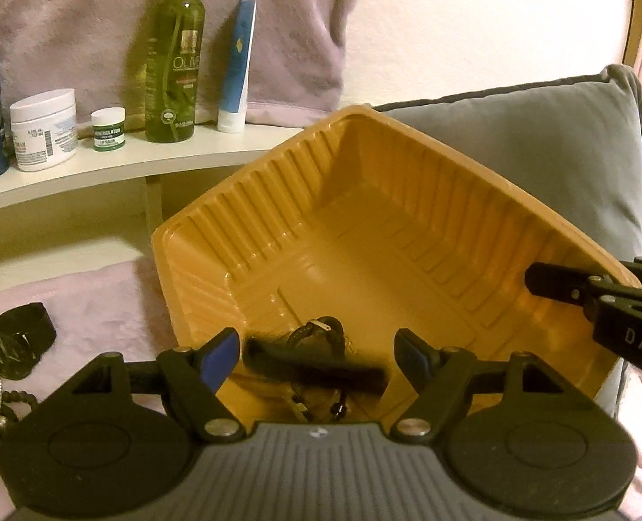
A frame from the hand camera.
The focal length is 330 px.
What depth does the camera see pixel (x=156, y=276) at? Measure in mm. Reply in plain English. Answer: Pixel (x=156, y=276) sits about 245 mm away.
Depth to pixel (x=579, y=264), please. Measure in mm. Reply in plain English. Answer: Pixel (x=579, y=264) sits about 127 mm away.
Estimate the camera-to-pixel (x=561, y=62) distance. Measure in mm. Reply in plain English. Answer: It's about 664 mm away.
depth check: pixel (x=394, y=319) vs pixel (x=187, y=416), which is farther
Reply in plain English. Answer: Probably pixel (x=394, y=319).
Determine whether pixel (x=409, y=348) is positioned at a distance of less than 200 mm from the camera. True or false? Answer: True.
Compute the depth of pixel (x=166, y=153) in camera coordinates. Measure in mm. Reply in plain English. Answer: I'd say 230 mm.
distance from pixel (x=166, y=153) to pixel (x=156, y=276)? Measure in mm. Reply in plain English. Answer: Somewhere around 101 mm.
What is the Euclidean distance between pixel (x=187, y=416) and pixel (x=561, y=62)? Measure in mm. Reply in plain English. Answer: Straight line: 1177 mm.
